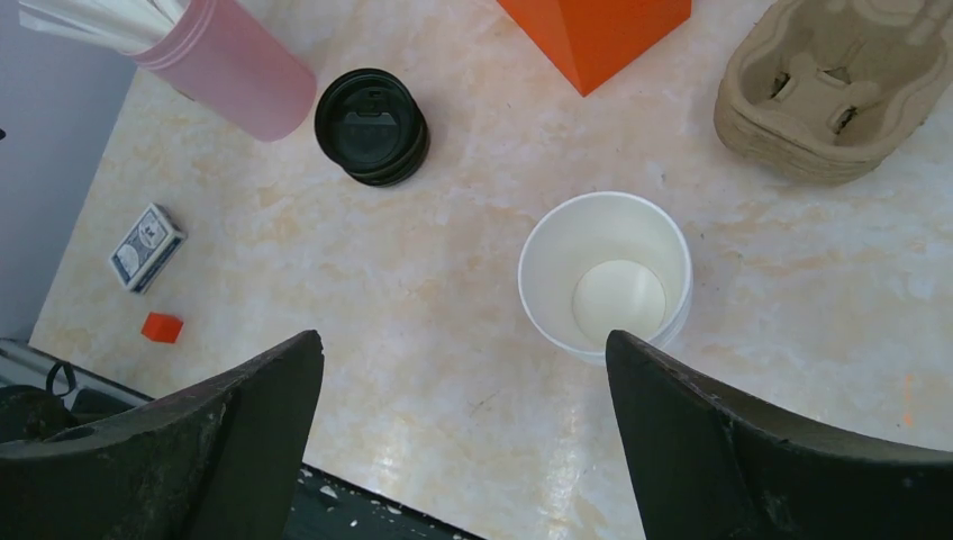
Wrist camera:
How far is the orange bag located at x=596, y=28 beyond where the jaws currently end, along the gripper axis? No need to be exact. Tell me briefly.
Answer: Something like 290 mm.
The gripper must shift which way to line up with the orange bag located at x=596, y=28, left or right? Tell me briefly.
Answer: right
